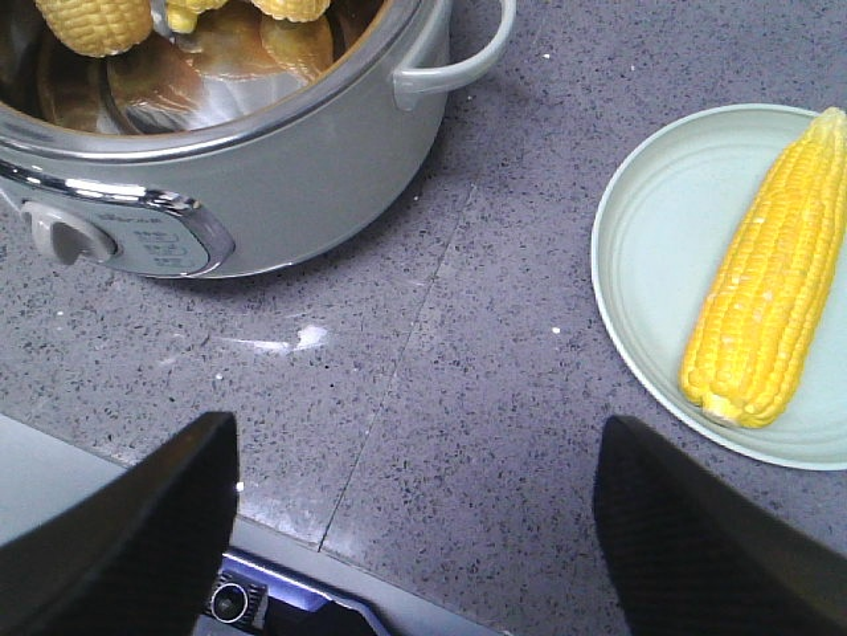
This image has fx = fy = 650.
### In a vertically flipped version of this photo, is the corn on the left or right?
left

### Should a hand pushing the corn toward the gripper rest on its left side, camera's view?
yes

